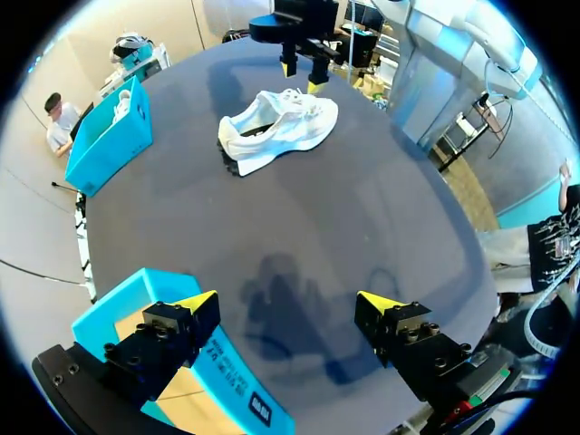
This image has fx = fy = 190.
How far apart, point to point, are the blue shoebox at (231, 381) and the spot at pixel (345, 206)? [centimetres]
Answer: ~36.4 cm
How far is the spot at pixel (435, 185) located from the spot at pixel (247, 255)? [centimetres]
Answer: ~48.7 cm
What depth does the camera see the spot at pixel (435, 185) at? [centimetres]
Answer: ~38.8 cm
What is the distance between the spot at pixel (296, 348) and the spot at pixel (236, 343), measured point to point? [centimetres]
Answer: ~10.7 cm
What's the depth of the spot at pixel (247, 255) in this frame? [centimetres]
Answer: ~33.3 cm
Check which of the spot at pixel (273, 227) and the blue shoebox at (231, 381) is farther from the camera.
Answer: The spot at pixel (273, 227)
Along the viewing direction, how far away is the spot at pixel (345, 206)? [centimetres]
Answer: ~36.4 cm
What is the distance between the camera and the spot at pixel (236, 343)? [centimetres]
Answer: ~28.2 cm
